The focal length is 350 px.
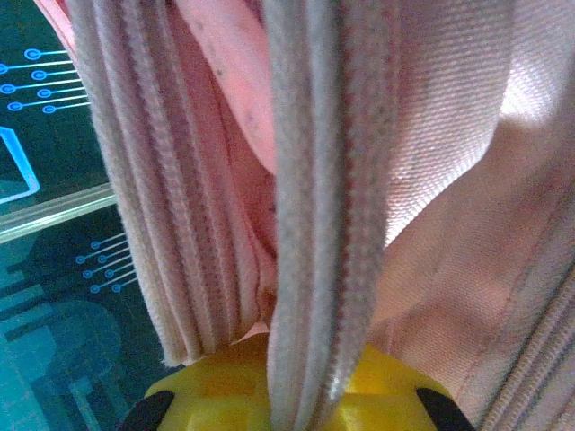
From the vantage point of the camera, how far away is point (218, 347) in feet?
0.276

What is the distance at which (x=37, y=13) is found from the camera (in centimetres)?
38.8

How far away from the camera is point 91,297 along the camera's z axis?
757 millimetres

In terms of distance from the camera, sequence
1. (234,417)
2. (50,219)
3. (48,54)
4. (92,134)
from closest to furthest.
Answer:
(234,417) < (48,54) < (92,134) < (50,219)

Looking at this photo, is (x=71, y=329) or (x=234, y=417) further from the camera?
(x=71, y=329)

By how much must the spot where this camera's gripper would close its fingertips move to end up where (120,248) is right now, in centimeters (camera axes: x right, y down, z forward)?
(-39.2, 3.3, 72.1)

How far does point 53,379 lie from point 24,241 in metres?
0.291

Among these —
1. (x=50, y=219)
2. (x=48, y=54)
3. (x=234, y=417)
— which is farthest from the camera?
(x=50, y=219)

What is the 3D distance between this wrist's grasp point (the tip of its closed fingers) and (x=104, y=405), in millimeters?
793

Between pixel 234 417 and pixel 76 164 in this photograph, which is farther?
pixel 76 164

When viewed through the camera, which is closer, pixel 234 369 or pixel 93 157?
pixel 234 369

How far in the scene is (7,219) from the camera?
0.713m

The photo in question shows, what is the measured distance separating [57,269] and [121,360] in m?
0.238

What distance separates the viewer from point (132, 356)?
751mm

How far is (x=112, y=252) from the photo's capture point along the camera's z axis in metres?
0.804

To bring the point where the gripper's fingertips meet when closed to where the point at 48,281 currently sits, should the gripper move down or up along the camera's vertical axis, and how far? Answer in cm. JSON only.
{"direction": "down", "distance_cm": 9.7}

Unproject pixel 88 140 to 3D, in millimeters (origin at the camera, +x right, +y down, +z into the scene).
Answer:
(-364, -143, 635)

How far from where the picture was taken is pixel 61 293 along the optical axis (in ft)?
2.419

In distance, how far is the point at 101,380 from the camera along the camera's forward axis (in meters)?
0.715

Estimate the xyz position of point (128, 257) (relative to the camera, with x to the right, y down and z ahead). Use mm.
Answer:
(-374, 89, 815)

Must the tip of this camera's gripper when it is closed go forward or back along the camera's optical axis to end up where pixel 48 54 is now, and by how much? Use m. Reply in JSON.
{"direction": "forward", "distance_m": 0.345}

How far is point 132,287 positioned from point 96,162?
288mm

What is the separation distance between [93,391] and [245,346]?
2.623ft

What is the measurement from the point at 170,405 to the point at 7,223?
85.9cm

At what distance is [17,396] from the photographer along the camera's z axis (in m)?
0.655

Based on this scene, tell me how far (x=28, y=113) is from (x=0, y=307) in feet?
1.379

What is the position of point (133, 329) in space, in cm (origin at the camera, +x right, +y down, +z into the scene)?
(-34.2, 24.4, 76.9)
